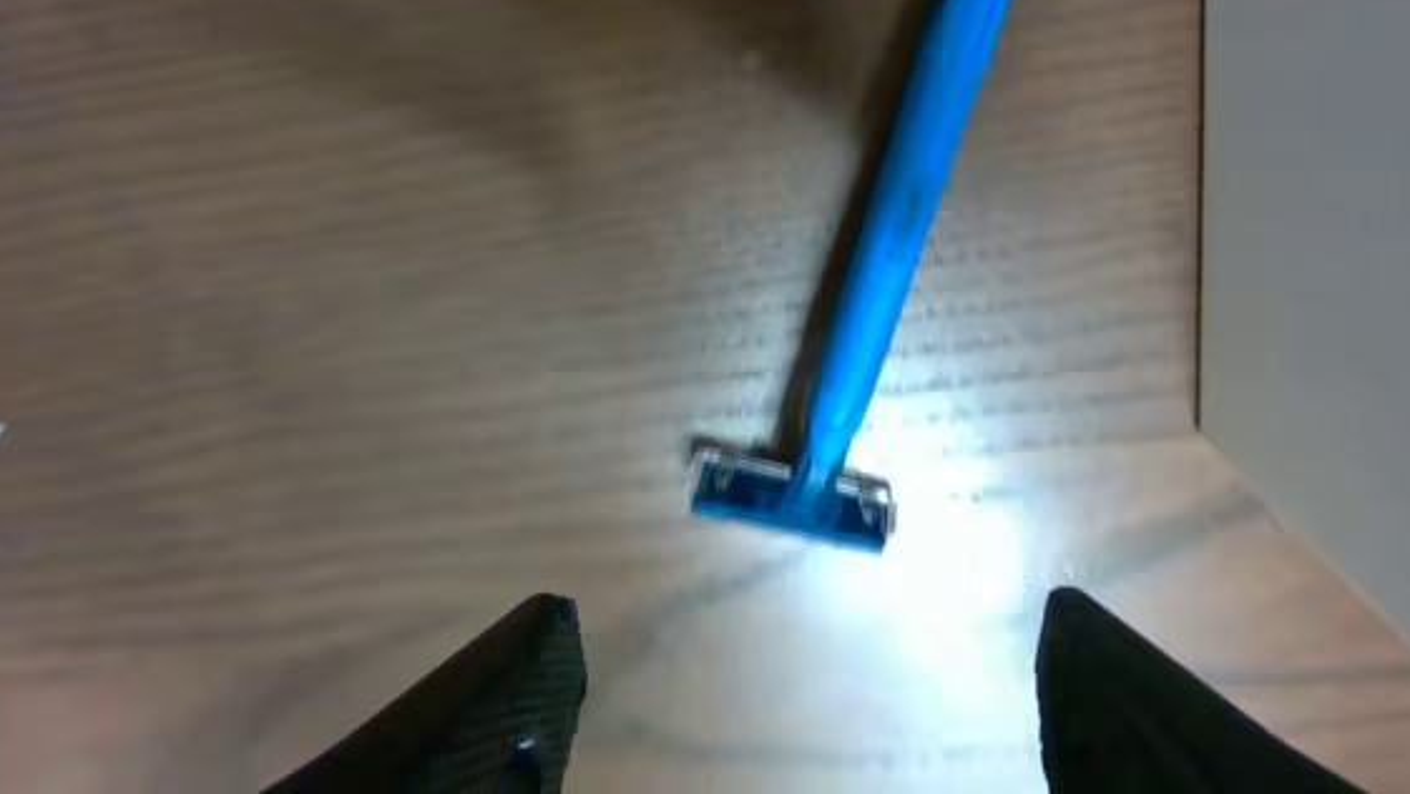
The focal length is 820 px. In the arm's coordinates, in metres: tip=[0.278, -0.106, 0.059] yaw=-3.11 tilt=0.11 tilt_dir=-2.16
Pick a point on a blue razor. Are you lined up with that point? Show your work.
Blue razor: pixel (808, 496)
Where the gripper would land: (761, 388)
Error right in the picture ≈ 0.008 m
Error up in the picture ≈ -0.017 m
Picture right, in the arm's axes = (cos(yaw), sin(yaw)) = (cos(-3.11), sin(-3.11)) = (-1.000, -0.032)
Picture up, in the arm's axes = (-sin(yaw), cos(yaw)) = (0.032, -1.000)
Move = error right × picture right + error up × picture up = 0.008 × (-1.000, -0.032) + (-0.017) × (0.032, -1.000) = (-0.009, 0.017) m
Target = tip + move = (0.278, -0.106) + (-0.009, 0.017) = (0.269, -0.089) m
Length of the move = √((-0.009)² + 0.017²) = 0.019 m
Lined up (within 0.02 m)? 0.019 < 0.02, so yes
